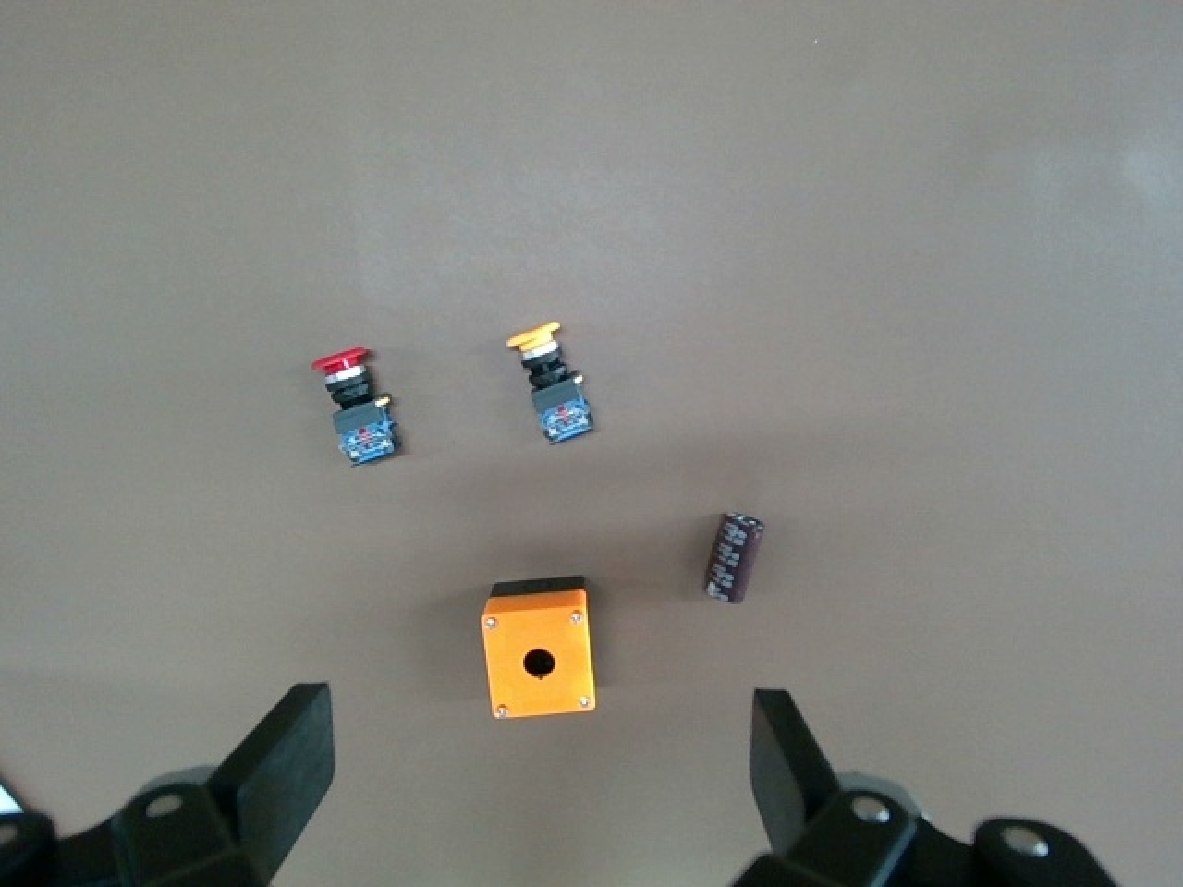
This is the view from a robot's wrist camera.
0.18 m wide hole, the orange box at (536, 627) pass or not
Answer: Yes
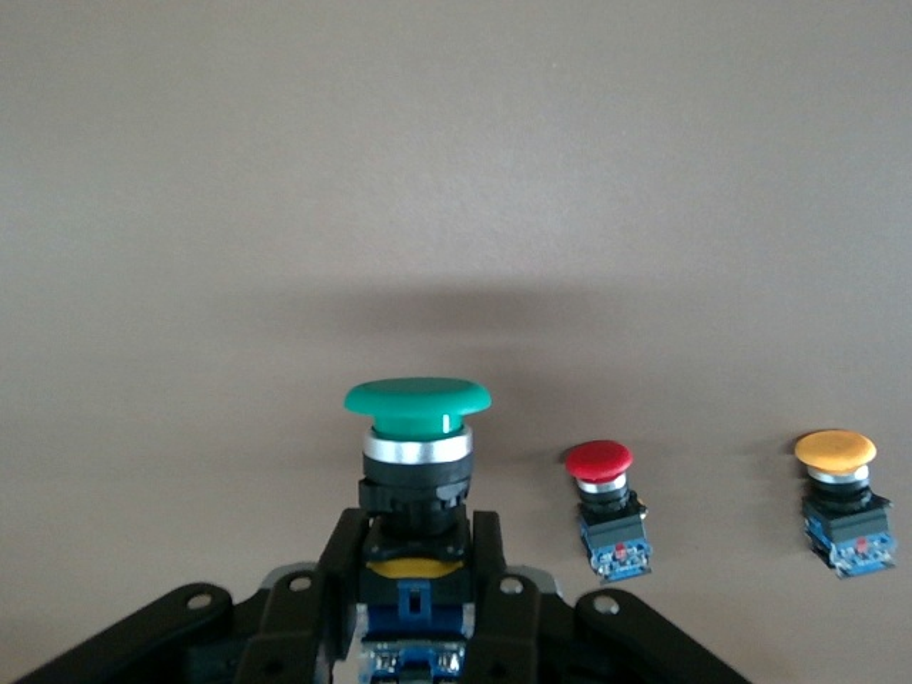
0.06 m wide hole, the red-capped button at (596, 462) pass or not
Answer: Yes
